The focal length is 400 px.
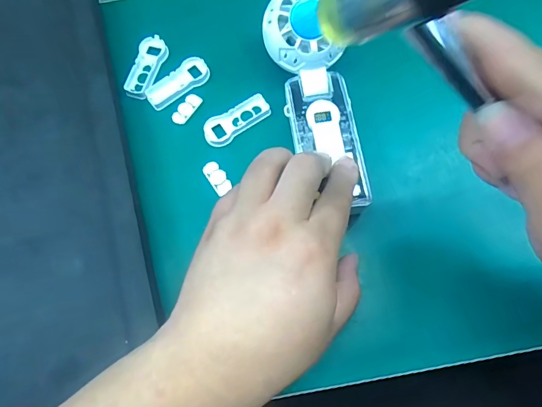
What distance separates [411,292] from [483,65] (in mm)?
181

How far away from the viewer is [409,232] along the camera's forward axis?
0.959 ft

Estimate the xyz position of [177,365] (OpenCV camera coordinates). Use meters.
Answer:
(-0.046, 0.079, 0.198)

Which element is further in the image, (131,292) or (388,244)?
(388,244)

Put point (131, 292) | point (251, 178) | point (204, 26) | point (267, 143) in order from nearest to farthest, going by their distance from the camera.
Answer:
point (251, 178), point (131, 292), point (267, 143), point (204, 26)

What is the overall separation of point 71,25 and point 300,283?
0.946 ft

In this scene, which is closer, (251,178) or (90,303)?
(251,178)

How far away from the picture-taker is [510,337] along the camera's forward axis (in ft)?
0.860

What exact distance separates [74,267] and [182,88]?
0.160 metres

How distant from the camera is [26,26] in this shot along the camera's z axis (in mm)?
341

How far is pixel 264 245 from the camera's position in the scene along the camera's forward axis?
21.8 cm

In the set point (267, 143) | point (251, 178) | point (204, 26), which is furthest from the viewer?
point (204, 26)

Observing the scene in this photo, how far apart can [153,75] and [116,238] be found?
0.482ft

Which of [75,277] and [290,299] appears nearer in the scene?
[290,299]

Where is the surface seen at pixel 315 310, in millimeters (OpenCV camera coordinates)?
(24, 57, 214)

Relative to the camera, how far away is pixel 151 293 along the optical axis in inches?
10.46

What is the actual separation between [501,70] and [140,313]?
0.783 ft

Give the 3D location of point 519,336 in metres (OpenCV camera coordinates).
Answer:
(0.160, 0.085, 0.260)

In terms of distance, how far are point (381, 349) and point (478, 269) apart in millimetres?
86

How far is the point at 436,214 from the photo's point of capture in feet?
0.943

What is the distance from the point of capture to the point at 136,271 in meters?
0.271

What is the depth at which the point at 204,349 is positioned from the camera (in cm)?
20.1

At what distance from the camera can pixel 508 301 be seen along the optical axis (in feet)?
0.871
